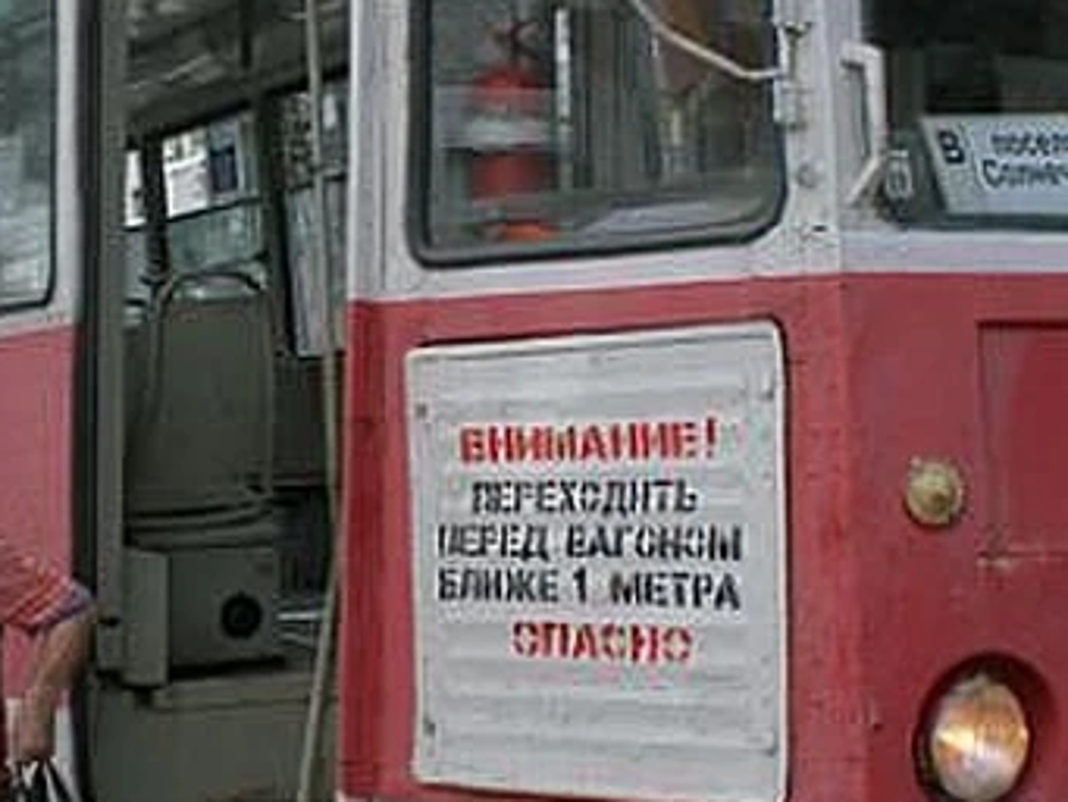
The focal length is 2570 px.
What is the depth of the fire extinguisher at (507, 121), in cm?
451.2
